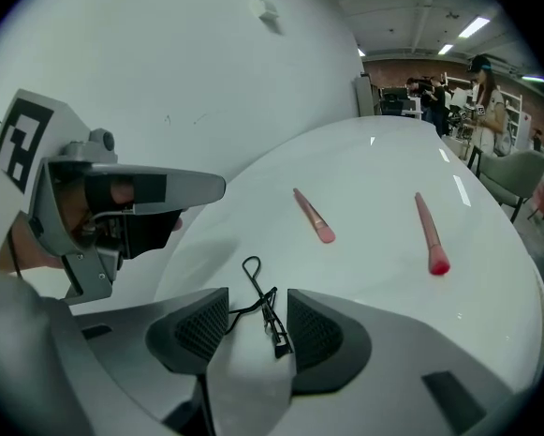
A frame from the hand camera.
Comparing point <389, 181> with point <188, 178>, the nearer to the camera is point <188, 178>.
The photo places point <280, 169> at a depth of 362 mm.
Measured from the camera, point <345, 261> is 140 mm away.
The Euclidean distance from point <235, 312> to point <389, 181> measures 301 mm.
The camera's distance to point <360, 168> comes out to 262 mm.
